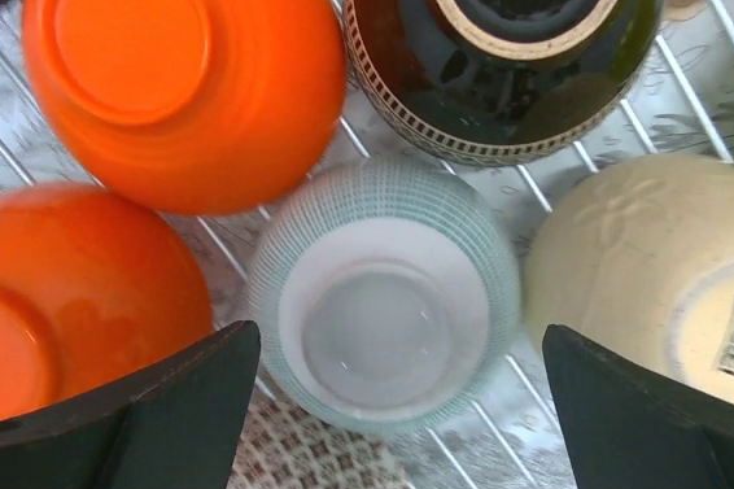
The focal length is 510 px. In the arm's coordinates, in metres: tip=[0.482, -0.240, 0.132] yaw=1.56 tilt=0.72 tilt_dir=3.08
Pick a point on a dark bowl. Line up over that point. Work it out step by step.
Dark bowl: pixel (490, 60)
Spot straight below the gripper: (399, 329)
Error right in the picture ≈ 0.024 m
Error up in the picture ≈ 0.077 m
Picture right, in the arm's axes = (cos(yaw), sin(yaw)) = (cos(1.56), sin(1.56)) = (0.011, 1.000)
Picture up, in the arm's axes = (-sin(yaw), cos(yaw)) = (-1.000, 0.011)
Move = error right * picture right + error up * picture up = 0.024 * (0.011, 1.000) + 0.077 * (-1.000, 0.011) = (-0.077, 0.025) m
Goal = tip + move = (0.482, -0.240) + (-0.077, 0.025) = (0.405, -0.215) m
Distance to move = sqrt((-0.077)^2 + 0.025^2) = 0.081 m
Already lined up (within 0.02 m)? 0.081 >= 0.02, so no
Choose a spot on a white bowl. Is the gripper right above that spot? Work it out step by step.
White bowl: pixel (384, 297)
Spot straight below the gripper: (399, 329)
Error right in the picture ≈ -0.005 m
Error up in the picture ≈ 0.010 m
Picture right, in the arm's axes = (cos(yaw), sin(yaw)) = (cos(1.56), sin(1.56)) = (0.011, 1.000)
Picture up, in the arm's axes = (-sin(yaw), cos(yaw)) = (-1.000, 0.011)
Move = error right * picture right + error up * picture up = -0.005 * (0.011, 1.000) + 0.010 * (-1.000, 0.011) = (-0.010, -0.005) m
Goal = tip + move = (0.482, -0.240) + (-0.010, -0.005) = (0.472, -0.245) m
Distance to move = sqrt((-0.010)^2 + (-0.005)^2) = 0.011 m
Lined up (within 0.02 m)? 0.011 < 0.02, so yes
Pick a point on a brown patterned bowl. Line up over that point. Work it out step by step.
Brown patterned bowl: pixel (315, 472)
Spot straight below the gripper: (399, 329)
Error right in the picture ≈ -0.031 m
Error up in the picture ≈ -0.064 m
Picture right, in the arm's axes = (cos(yaw), sin(yaw)) = (cos(1.56), sin(1.56)) = (0.011, 1.000)
Picture up, in the arm's axes = (-sin(yaw), cos(yaw)) = (-1.000, 0.011)
Move = error right * picture right + error up * picture up = -0.031 * (0.011, 1.000) + (-0.064) * (-1.000, 0.011) = (0.064, -0.032) m
Goal = tip + move = (0.482, -0.240) + (0.064, -0.032) = (0.546, -0.272) m
Distance to move = sqrt(0.064^2 + (-0.032)^2) = 0.072 m
Already lined up (within 0.02 m)? 0.072 >= 0.02, so no
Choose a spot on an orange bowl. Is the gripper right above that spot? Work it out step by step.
Orange bowl: pixel (188, 74)
Spot straight below the gripper: (399, 329)
Error right in the picture ≈ -0.060 m
Error up in the picture ≈ 0.073 m
Picture right, in the arm's axes = (cos(yaw), sin(yaw)) = (cos(1.56), sin(1.56)) = (0.011, 1.000)
Picture up, in the arm's axes = (-sin(yaw), cos(yaw)) = (-1.000, 0.011)
Move = error right * picture right + error up * picture up = -0.060 * (0.011, 1.000) + 0.073 * (-1.000, 0.011) = (-0.074, -0.059) m
Goal = tip + move = (0.482, -0.240) + (-0.074, -0.059) = (0.408, -0.299) m
Distance to move = sqrt((-0.074)^2 + (-0.059)^2) = 0.095 m
Lined up (within 0.02 m)? 0.095 >= 0.02, so no
